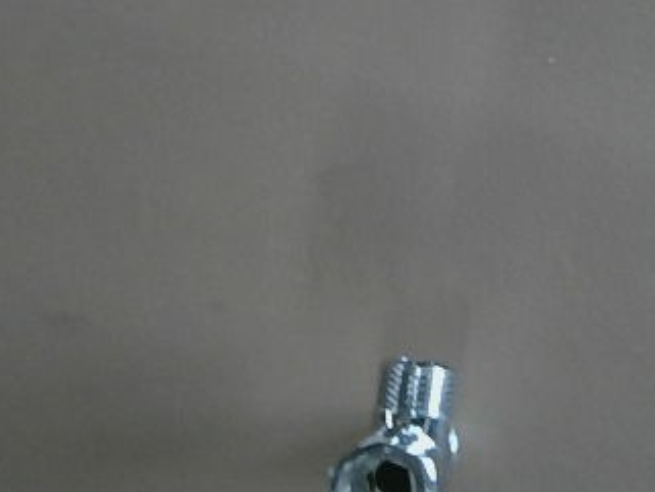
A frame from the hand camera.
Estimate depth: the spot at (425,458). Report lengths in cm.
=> Roughly 22.2 centimeters from the viewpoint.
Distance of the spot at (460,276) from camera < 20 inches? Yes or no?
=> Yes.
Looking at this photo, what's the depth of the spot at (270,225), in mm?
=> Somewhere near 283 millimeters.
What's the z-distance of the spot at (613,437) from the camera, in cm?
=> Depth: 25.7 centimeters.
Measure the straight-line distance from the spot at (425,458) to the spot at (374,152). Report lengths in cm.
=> They're about 9.4 centimeters apart.
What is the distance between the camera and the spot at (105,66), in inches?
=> 11.7 inches.
